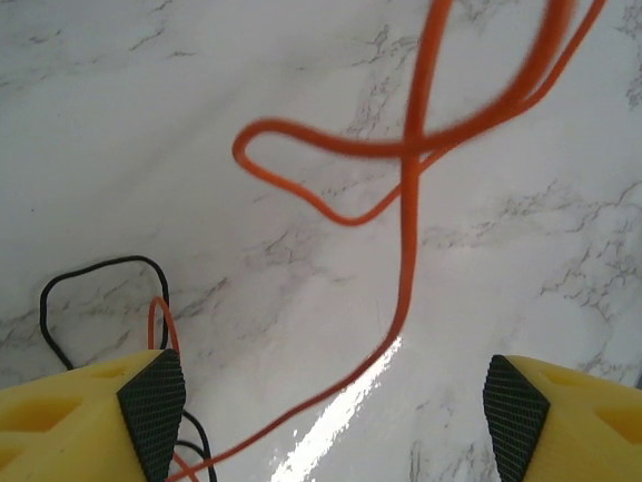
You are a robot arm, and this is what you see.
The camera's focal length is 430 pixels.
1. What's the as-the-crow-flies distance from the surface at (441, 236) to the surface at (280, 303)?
The straight-line distance between the surface at (441, 236) and the surface at (280, 303) is 8.6 cm.
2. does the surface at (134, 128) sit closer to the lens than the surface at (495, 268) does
yep
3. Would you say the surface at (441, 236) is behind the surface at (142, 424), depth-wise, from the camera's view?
yep
